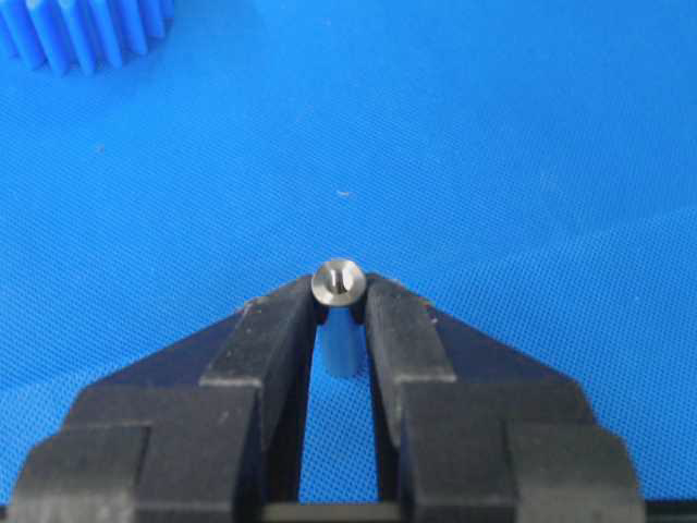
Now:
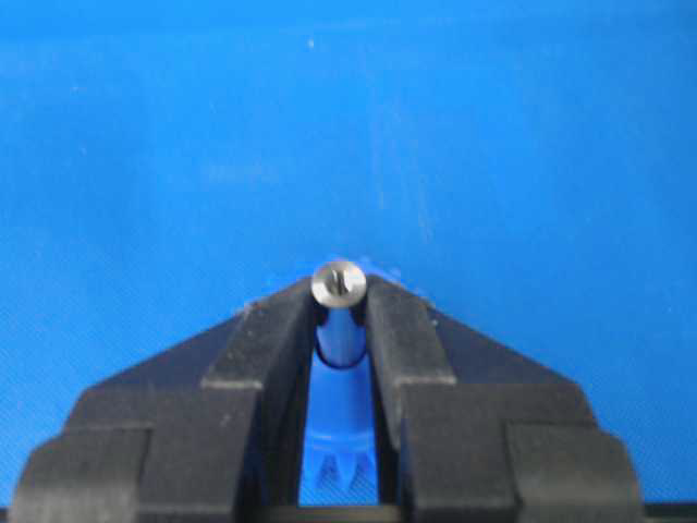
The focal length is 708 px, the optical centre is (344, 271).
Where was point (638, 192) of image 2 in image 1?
out of view
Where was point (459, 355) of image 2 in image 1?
on the gripper
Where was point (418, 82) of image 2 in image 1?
out of view
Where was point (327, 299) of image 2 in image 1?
moved
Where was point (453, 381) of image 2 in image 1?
on the gripper
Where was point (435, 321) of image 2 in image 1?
on the gripper
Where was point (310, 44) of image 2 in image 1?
out of view
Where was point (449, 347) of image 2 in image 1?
on the gripper
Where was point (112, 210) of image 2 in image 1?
out of view
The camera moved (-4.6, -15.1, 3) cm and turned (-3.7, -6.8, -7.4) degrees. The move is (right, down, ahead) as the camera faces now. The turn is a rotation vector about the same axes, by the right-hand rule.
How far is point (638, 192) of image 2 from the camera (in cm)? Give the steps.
Match in image 1: out of view, so can't triangulate
Depth ~ 25.0 cm
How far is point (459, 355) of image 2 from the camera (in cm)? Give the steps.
Match in image 1: it moves with the camera, so can't triangulate
Depth ~ 10.8 cm
